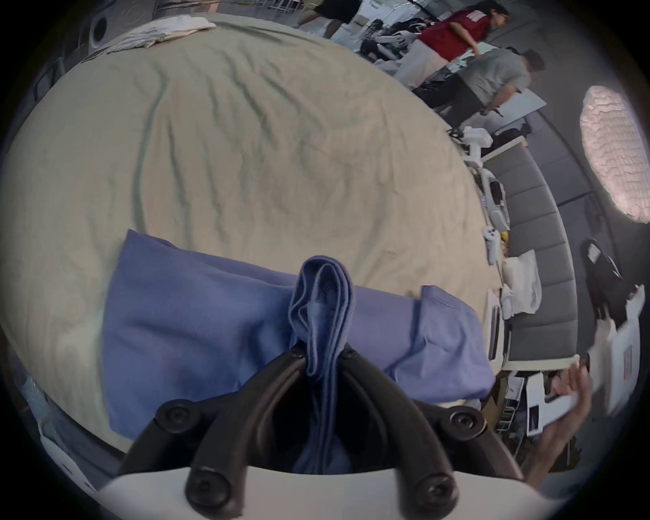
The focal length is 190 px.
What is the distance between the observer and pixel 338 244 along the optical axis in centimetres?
16.7

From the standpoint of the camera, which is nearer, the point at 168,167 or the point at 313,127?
the point at 168,167

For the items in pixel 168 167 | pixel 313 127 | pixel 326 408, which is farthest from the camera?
pixel 313 127

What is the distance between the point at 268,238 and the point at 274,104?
0.162 metres

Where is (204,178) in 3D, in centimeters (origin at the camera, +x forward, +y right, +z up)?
(11.8, -9.2, 6.3)

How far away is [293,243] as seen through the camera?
146mm

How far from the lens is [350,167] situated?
0.197 meters

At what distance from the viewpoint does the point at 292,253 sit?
0.474 ft

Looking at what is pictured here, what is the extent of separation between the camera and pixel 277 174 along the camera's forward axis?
0.151m

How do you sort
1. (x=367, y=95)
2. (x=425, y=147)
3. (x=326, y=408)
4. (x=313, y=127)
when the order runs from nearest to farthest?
1. (x=326, y=408)
2. (x=313, y=127)
3. (x=367, y=95)
4. (x=425, y=147)

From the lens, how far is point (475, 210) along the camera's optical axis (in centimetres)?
45.0

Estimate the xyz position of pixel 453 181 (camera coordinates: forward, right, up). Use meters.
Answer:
(0.389, 0.323, 0.201)

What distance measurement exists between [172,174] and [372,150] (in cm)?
23.4

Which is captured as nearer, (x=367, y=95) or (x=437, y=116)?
(x=367, y=95)

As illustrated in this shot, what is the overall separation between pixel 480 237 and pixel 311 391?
0.560m

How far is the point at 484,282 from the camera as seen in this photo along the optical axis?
371mm

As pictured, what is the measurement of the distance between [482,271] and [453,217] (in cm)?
18.2

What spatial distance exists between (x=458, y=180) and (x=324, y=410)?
1.934ft

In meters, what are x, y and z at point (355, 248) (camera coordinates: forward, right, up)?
(0.175, 0.028, 0.011)

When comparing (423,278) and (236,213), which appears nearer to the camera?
(236,213)

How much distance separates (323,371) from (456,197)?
1.537 feet

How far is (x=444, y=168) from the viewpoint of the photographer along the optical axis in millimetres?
379

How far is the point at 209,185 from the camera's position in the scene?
12.0 cm
